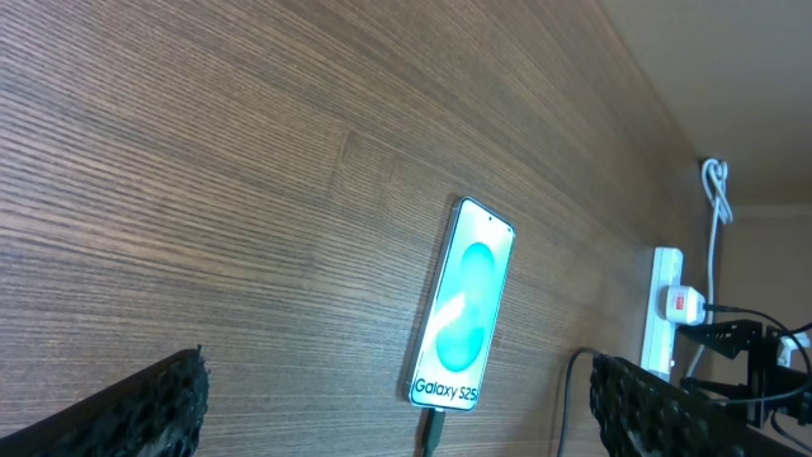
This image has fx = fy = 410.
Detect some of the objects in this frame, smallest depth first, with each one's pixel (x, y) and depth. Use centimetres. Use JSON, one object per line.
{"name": "black charging cable", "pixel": [434, 423], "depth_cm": 28.2}
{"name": "smartphone", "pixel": [466, 292], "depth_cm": 29.7}
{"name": "white power strip", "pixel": [657, 351], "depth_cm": 55.4}
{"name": "white cable", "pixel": [714, 172], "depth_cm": 74.7}

